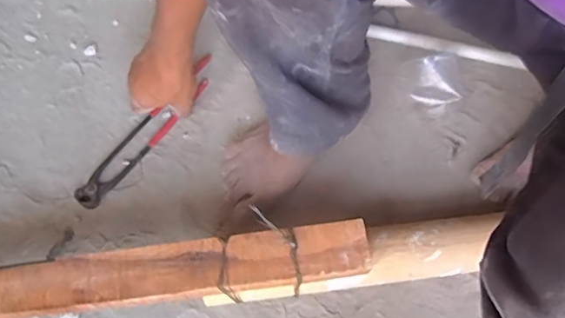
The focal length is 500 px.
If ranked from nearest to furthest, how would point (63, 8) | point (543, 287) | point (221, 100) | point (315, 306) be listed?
point (543, 287), point (315, 306), point (221, 100), point (63, 8)

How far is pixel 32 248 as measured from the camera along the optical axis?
1.927 ft

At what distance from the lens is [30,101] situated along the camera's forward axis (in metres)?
0.69

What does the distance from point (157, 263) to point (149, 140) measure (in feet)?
0.68

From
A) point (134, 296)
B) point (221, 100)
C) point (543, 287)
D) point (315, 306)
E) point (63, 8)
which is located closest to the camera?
point (543, 287)

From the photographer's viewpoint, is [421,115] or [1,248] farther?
[421,115]

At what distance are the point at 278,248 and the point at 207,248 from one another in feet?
0.24

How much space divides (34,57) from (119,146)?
0.646ft

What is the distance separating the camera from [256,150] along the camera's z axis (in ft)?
2.04

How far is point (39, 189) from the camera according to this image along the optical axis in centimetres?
63.1

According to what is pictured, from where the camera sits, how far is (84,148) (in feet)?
2.17

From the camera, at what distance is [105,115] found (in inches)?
27.06

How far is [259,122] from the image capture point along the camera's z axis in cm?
63.6

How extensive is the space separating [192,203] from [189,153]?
6.8 centimetres

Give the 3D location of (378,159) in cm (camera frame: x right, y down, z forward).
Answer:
(12.5, 0.2, 65.9)

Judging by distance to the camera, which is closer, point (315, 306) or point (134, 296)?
point (134, 296)

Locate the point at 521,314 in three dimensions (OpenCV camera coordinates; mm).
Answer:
(118, 77, 246)

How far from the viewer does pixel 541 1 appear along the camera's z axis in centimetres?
26.4

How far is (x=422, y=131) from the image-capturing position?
671 millimetres

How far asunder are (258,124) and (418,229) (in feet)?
0.76

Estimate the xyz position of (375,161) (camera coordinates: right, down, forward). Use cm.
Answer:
(12.1, 0.4, 65.8)

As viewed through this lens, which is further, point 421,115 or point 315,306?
point 421,115

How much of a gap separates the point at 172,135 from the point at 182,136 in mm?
13
